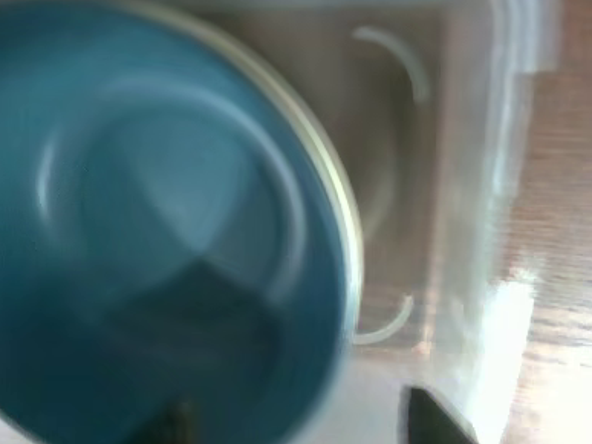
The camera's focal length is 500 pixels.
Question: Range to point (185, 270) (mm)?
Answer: 225 millimetres, roughly.

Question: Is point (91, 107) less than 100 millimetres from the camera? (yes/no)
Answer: no

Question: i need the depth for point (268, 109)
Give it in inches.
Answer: That's 5.2 inches.

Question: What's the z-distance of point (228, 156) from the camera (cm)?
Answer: Its depth is about 20.3 centimetres.

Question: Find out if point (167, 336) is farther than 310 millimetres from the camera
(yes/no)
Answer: no

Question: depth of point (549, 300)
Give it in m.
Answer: Point (549, 300) sits about 0.222 metres away.

